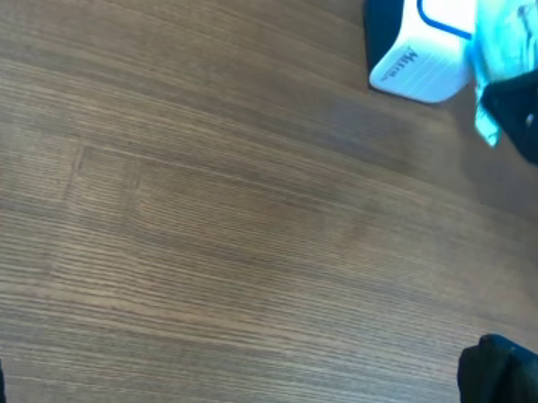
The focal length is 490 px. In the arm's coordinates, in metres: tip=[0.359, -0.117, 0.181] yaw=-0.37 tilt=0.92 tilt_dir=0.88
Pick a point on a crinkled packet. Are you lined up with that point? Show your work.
Crinkled packet: pixel (505, 44)
Where the gripper would land if it went straight down: (96, 380)
Offset right in the image ≈ 0.251 m
Offset up in the image ≈ 0.229 m
Image right, in the arm's axes = (cos(yaw), sin(yaw)) = (cos(-0.37), sin(-0.37)) = (0.932, -0.362)
Image up, in the arm's axes = (-sin(yaw), cos(yaw)) = (0.362, 0.932)
Move = offset right × image right + offset up × image up = 0.251 × (0.932, -0.362) + 0.229 × (0.362, 0.932) = (0.317, 0.123) m
New position = tip + move = (0.359, -0.117) + (0.317, 0.123) = (0.676, 0.006) m
Length of the move = √(0.317² + 0.123²) = 0.340 m
Lined up (within 0.02 m)? 0.340 ≥ 0.02, so no
